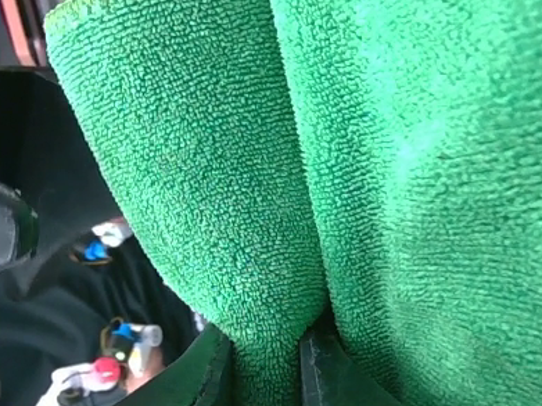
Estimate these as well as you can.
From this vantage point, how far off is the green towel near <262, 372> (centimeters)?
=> 11.7 centimeters
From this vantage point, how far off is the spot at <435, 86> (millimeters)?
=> 87 millimeters
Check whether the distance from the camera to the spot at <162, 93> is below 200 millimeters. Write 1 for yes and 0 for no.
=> 1
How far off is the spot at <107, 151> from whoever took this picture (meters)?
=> 0.116 meters
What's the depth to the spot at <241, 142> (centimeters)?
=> 11.5 centimeters
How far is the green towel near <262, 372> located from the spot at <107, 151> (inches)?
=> 2.2 inches
